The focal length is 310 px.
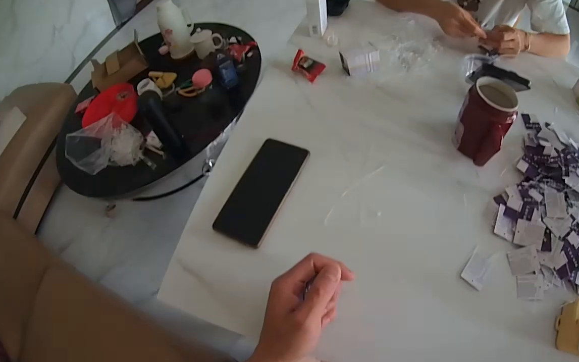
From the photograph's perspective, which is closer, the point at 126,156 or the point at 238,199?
the point at 238,199

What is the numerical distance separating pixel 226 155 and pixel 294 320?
0.942ft

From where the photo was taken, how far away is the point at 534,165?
389 mm

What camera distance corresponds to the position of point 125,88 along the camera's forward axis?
1.171 meters

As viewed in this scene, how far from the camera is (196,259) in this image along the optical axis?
1.285 feet

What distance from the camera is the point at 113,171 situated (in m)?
2.281

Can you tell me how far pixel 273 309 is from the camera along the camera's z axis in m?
0.291

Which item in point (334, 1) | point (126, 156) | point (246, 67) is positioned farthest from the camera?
point (246, 67)

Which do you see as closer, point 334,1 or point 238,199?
point 238,199

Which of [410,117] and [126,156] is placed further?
[126,156]

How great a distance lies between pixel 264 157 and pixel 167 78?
86.6 cm

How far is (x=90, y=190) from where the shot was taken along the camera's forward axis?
2.068 meters

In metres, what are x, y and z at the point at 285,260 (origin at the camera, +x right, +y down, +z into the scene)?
(-0.006, 0.099, 0.376)

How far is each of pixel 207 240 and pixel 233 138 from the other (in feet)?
0.577

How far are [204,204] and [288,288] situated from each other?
0.667ft

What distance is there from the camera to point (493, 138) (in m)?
0.357

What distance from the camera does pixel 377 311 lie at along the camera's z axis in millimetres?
352

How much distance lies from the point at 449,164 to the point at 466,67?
20.3 centimetres

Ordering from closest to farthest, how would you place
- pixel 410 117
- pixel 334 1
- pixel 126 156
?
pixel 410 117 → pixel 334 1 → pixel 126 156

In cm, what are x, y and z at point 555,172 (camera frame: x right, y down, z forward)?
(42.7, -2.8, 36.5)

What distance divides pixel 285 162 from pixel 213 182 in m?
0.110

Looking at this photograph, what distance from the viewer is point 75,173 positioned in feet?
6.449

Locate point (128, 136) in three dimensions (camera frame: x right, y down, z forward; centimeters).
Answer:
(-53.8, -15.9, 93.0)
